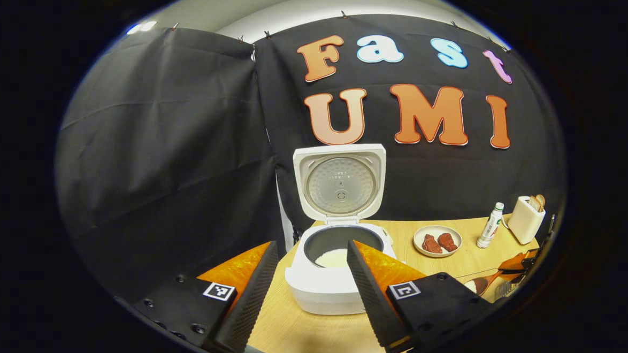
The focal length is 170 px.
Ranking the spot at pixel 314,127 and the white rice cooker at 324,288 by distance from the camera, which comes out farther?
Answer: That's the spot at pixel 314,127.
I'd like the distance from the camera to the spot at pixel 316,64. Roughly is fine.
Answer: I'd estimate 770 mm.
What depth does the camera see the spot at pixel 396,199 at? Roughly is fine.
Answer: 772 mm, roughly.
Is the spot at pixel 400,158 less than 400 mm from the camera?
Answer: No.
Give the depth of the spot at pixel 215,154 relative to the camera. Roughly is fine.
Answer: The spot at pixel 215,154 sits about 664 mm away.
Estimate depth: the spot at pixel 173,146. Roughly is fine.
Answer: Roughly 458 mm from the viewpoint.
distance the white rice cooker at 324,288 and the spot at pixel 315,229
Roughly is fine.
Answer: It comes to 278 mm.
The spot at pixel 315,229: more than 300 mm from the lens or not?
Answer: Yes.
